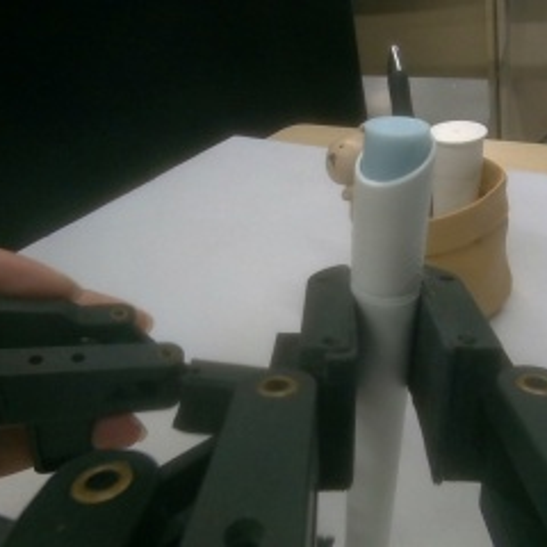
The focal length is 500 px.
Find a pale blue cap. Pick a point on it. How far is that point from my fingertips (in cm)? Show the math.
Where the fingertips would meet: pixel (375, 302), depth ≈ 11.2 cm
Pale blue cap: pixel (399, 142), depth ≈ 7.1 cm
Ahead = object depth − fingertip depth = 7.1 − 11.2 = -4.1 cm
Right of the fingertips ≈ 0.0 cm
Down from the fingertips ≈ -2.5 cm
Total distance = √(ahead² + right² + down²) = √((-4.1)² + 0.0² + (-2.5)²) = 4.8 cm
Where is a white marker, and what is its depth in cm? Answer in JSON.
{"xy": [393, 174], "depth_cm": 7.3}
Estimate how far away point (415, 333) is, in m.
0.09
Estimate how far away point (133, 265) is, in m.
0.40
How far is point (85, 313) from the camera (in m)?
0.15
